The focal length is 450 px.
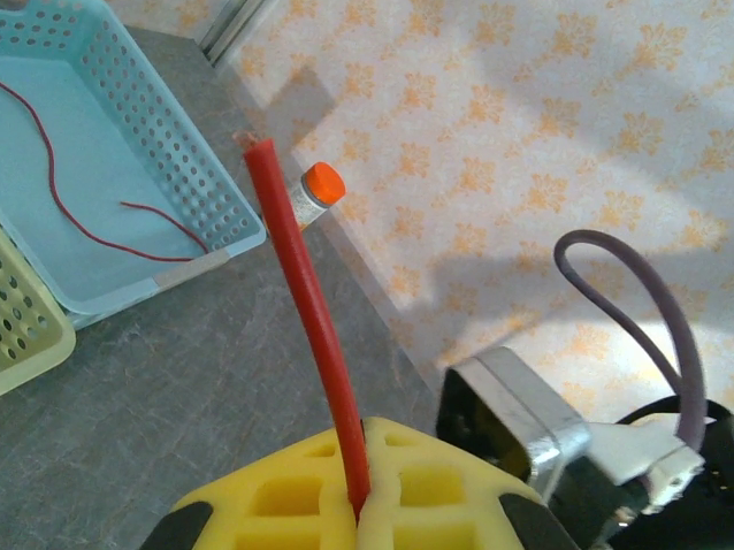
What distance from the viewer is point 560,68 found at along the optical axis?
55.5 cm

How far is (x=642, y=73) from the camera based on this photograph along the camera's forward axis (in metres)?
0.525

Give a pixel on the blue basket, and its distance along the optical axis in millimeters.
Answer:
[206,160], 445 millimeters

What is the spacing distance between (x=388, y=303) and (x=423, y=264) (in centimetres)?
9.5

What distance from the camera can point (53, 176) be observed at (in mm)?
392

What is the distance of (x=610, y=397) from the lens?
0.648 m

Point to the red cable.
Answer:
[307, 308]

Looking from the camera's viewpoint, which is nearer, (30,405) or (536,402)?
(536,402)

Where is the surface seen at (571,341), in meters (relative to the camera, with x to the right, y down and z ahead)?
(0.292, 0.095, 0.647)

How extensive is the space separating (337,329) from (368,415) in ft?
0.380

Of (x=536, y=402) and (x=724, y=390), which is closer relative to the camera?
(x=536, y=402)

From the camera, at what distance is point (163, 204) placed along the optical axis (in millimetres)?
472

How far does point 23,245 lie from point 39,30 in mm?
279

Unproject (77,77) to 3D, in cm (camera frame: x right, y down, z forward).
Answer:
(-30.5, -20.8, 46.9)

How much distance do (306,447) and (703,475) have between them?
167 mm

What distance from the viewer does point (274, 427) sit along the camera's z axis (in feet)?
1.457

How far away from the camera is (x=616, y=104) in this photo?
0.544 m

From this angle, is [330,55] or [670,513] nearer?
[670,513]

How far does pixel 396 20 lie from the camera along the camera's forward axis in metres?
0.613
